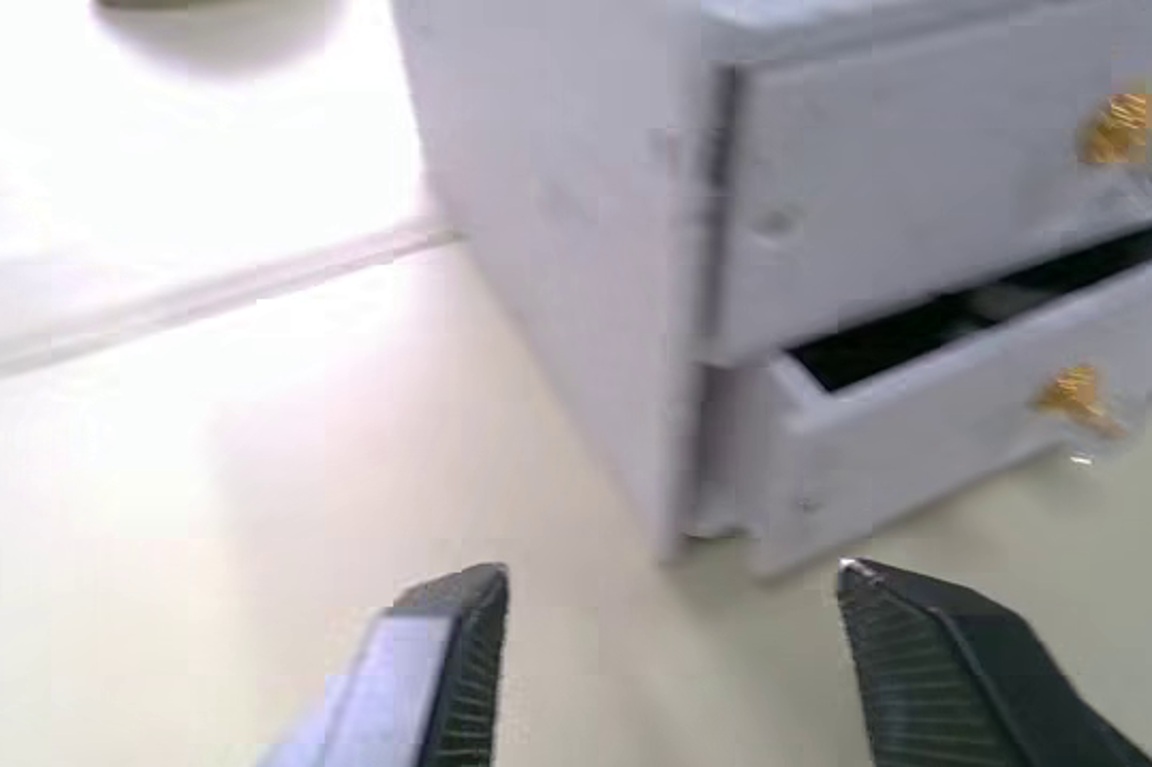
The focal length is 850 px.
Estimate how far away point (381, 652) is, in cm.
7.0
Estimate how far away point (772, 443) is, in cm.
15.3
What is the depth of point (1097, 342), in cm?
17.1
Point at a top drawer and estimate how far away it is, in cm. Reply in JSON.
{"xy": [905, 171], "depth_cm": 12.1}
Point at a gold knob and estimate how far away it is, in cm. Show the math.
Position in the image: (1076, 392)
Opposite edges: (1077, 427), (1099, 376)
Span in pixels = √((1099 - 1077)² + (427 - 376)²) = 56 px
Physical span ≈ 1.2 cm
Depth = focal length · physical span / span in pixels = 850 · 1.2 / 56 = 18.2 cm
